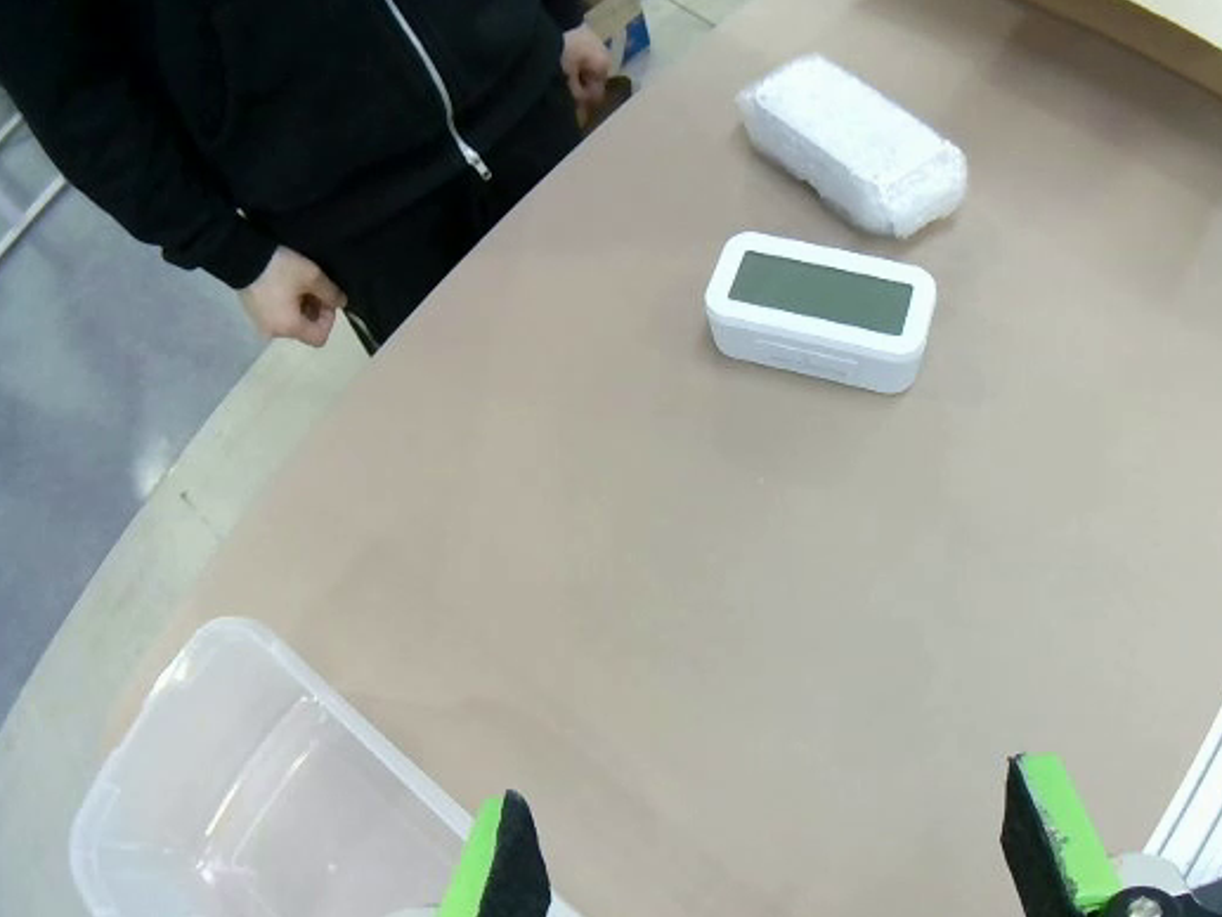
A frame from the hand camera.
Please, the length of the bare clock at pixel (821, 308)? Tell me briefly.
Best guess, 5.3 inches.
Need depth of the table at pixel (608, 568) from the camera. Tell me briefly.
Roughly 19.9 inches.
